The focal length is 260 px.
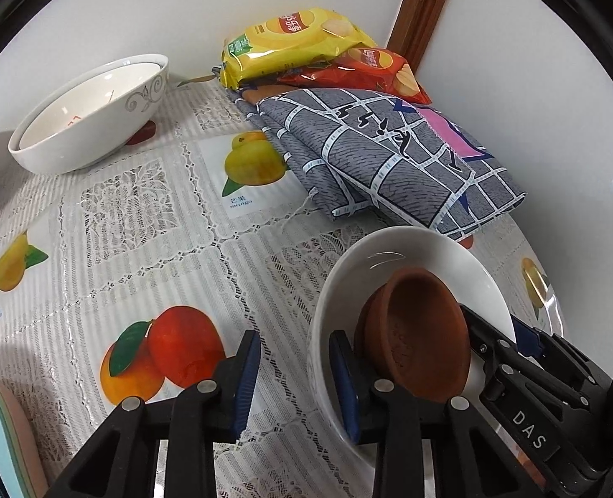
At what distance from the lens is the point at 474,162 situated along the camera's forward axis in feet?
0.805

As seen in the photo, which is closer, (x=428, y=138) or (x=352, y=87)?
(x=428, y=138)

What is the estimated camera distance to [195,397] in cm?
6.4

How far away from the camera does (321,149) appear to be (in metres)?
0.168

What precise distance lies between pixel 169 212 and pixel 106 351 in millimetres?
107

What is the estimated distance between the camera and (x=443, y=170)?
0.223 meters

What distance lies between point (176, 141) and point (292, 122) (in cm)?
11.8

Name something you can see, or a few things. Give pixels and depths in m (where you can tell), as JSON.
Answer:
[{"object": "red chip bag", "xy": [365, 70], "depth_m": 0.270}, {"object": "brown clay dish", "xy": [420, 329], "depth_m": 0.123}, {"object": "large patterned white bowl", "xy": [90, 116]}, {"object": "yellow chip bag", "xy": [294, 41]}]

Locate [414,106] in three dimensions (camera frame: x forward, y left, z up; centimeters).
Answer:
(26.3, -13.3, 17.9)

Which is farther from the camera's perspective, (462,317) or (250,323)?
(250,323)

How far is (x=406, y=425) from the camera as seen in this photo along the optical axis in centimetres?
5.4

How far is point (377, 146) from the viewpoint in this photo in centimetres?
15.4

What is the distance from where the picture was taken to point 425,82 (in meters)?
0.414

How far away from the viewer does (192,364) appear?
4.82 inches

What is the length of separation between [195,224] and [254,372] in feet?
0.376

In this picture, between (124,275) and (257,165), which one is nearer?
(124,275)

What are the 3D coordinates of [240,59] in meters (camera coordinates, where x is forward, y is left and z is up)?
(0.228, 0.070, 0.220)

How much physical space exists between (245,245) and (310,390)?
101 mm
